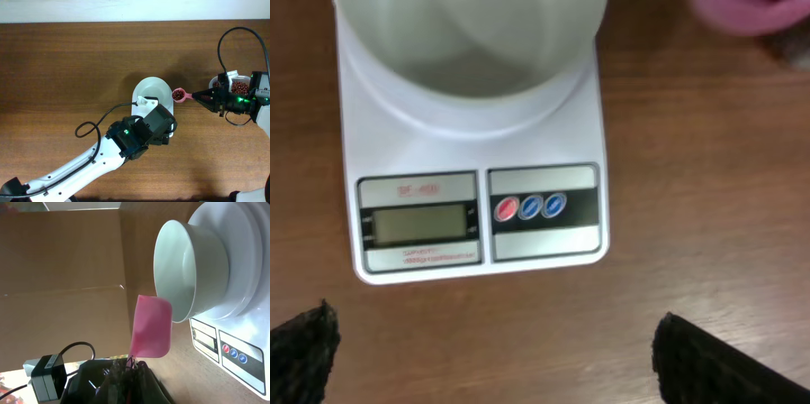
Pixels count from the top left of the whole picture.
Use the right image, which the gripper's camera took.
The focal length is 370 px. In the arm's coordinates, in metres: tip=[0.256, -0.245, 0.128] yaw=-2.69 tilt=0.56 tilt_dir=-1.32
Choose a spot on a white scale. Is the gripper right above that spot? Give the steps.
White scale: pixel (479, 213)
Going straight down, the gripper lands at: (474, 277)
Error right in the image ~ 0.002 m
Error up in the image ~ 0.038 m
Image right, in the arm's axes = (cos(yaw), sin(yaw)) = (cos(-2.69), sin(-2.69)) = (-0.900, -0.436)
Image up, in the arm's axes = (-sin(yaw), cos(yaw)) = (0.436, -0.900)
Move = error right * image right + error up * image up = 0.002 * (-0.900, -0.436) + 0.038 * (0.436, -0.900) = (0.015, -0.035) m
New position = tip + move = (0.256, -0.245) + (0.015, -0.035) = (0.271, -0.280) m
Length of the move = sqrt(0.015**2 + (-0.035)**2) = 0.038 m
Lined up (within 0.02 m)? 0.038 >= 0.02, so no
